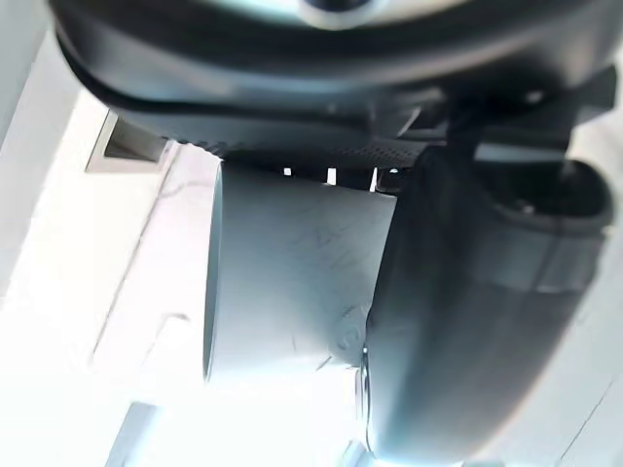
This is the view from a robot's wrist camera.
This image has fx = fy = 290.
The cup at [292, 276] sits 86 mm from the camera.
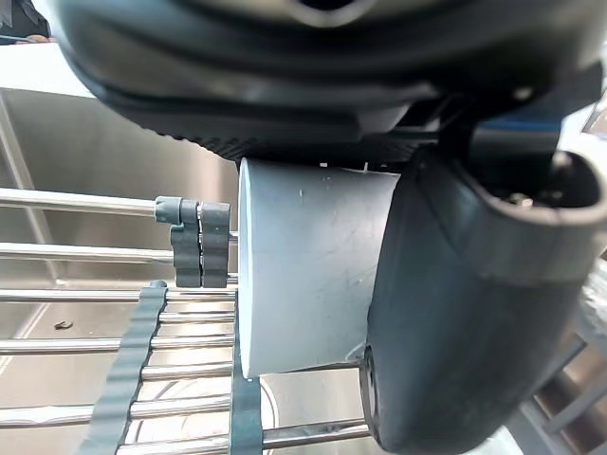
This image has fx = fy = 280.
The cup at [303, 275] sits 74 mm from the camera.
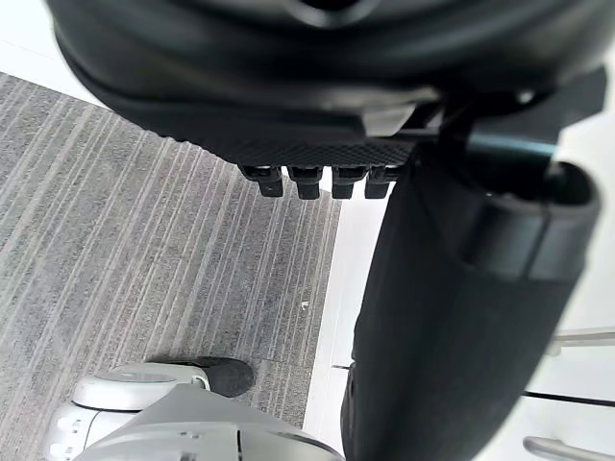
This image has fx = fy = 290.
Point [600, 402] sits 169 mm from the camera.
